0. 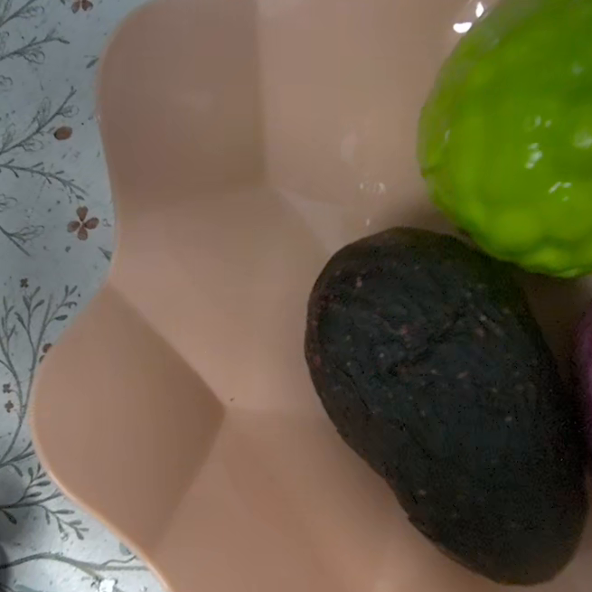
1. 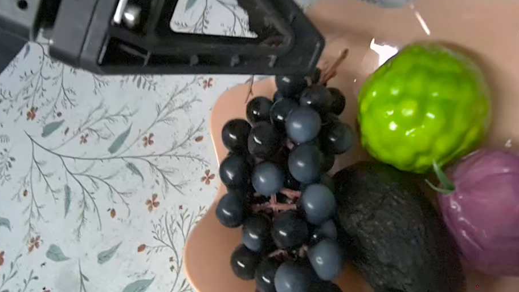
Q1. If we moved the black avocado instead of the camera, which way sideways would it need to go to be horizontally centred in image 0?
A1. Left.

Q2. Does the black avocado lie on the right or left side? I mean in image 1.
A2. Right.

